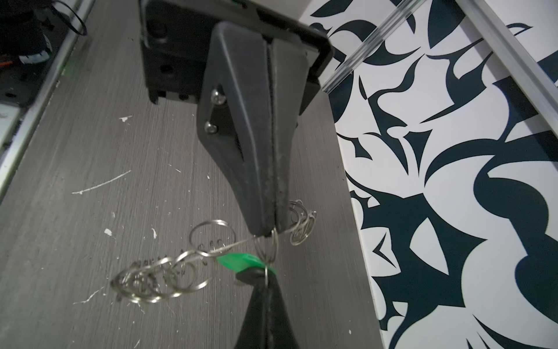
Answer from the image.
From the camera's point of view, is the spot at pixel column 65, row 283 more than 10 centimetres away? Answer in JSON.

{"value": true}

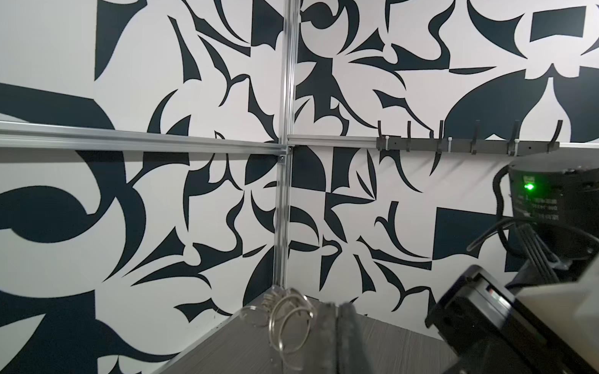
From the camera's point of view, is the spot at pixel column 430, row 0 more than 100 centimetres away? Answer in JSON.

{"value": false}

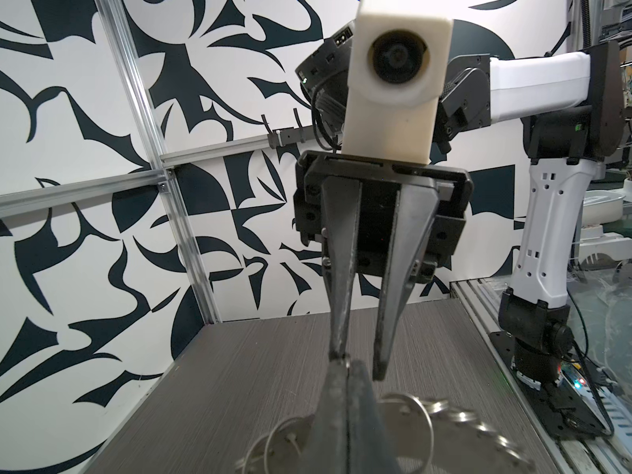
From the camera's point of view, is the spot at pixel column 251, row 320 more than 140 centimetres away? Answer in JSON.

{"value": false}

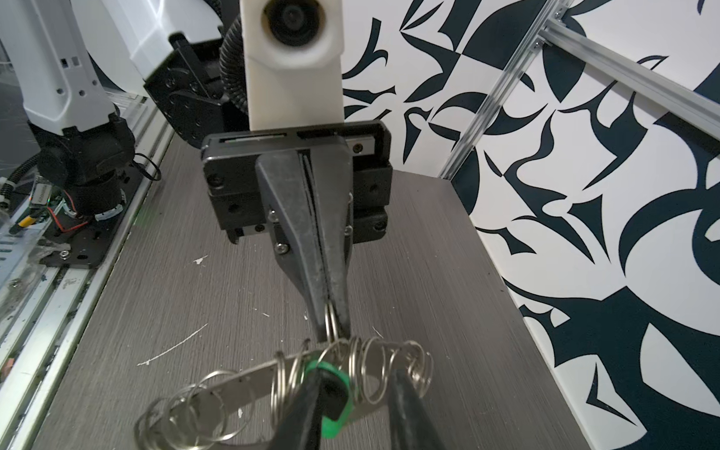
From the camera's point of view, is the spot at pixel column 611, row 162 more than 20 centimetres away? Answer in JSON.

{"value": true}

